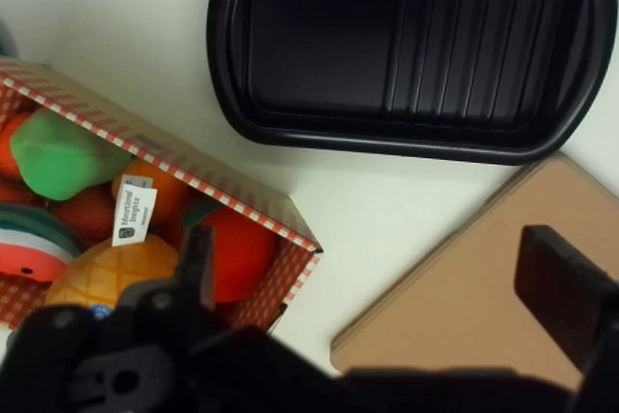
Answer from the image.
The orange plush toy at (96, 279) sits 0.335 meters from the camera.
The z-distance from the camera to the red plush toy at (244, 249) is 0.385 meters.
